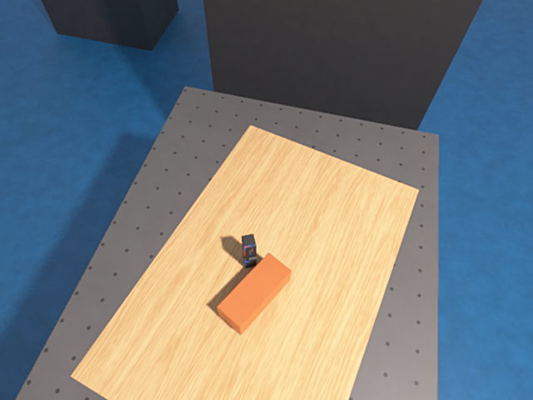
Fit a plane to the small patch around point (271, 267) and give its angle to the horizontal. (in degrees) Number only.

0

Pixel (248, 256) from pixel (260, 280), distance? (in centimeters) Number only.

3.7

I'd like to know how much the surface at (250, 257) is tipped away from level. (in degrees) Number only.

90

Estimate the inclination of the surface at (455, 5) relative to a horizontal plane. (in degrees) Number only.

90

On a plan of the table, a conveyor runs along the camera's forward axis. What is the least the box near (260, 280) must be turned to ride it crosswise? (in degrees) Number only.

49

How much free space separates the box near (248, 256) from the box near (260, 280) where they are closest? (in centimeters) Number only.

0.9

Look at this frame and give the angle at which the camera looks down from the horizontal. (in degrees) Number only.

57

